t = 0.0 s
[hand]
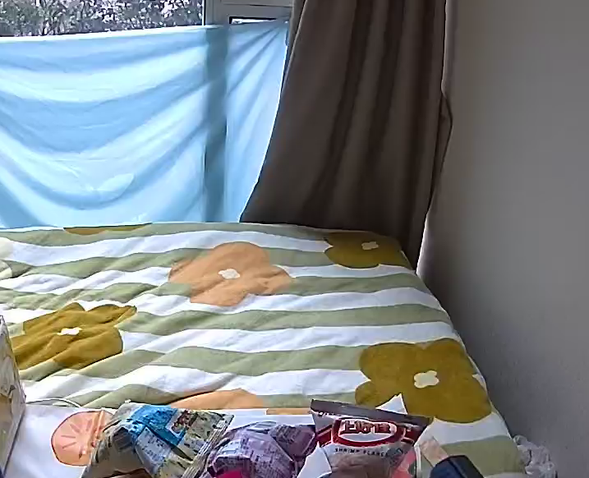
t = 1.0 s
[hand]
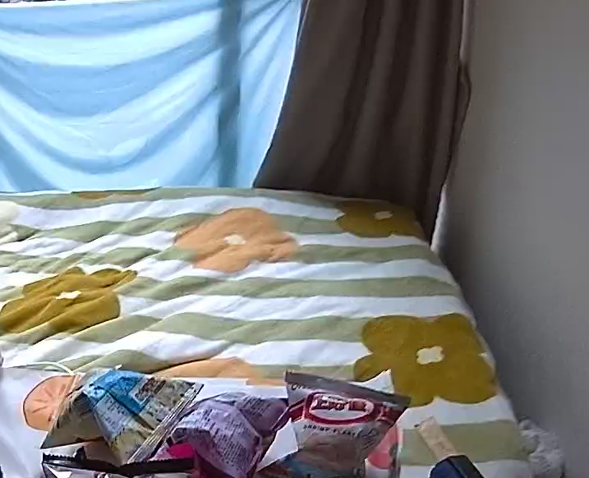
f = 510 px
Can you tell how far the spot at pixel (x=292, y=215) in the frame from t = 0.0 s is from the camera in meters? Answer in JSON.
{"value_m": 1.54}
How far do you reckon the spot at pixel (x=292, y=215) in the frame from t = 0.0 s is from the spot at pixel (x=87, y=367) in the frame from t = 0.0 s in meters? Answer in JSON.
{"value_m": 0.85}
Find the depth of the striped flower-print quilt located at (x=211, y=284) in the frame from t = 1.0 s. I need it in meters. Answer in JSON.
{"value_m": 1.00}
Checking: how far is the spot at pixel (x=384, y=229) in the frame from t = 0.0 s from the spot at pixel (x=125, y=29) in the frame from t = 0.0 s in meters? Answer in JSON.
{"value_m": 0.99}
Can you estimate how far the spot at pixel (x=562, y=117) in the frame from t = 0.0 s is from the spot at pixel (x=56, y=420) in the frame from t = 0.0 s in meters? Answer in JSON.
{"value_m": 0.96}
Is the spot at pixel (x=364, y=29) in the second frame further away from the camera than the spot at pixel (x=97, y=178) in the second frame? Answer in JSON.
{"value": false}
